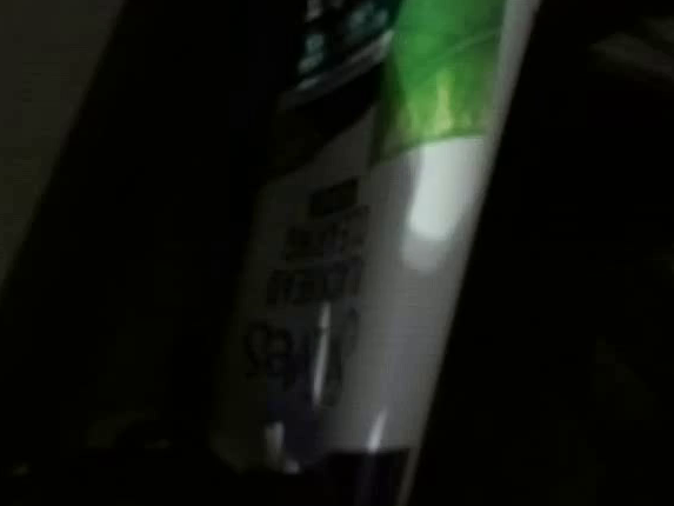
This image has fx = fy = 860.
> Figure out the depth difference between the surface at (598,337) and the closer surface at (467,41)
In centimetres, please.
10.5
> which one closer to camera, the surface at (42,133) or the surface at (580,484)?
surface at (42,133)
> Camera-to-surface at (31,224) range? In centimetres, please.
10.6
> What's the camera depth reading for the glossy white tube at pixel (420,218)? In centimetres, please.
10.9
> Any idea how far the surface at (467,41) is from the glossy white tube at pixel (420,218)? In centimetres, please.
2.3
> Can you tell how far the surface at (396,311) is from the camera? In centimetres, please.
10.9
> Guess how far the surface at (462,153) is from the lens. In centimetres, please.
10.9
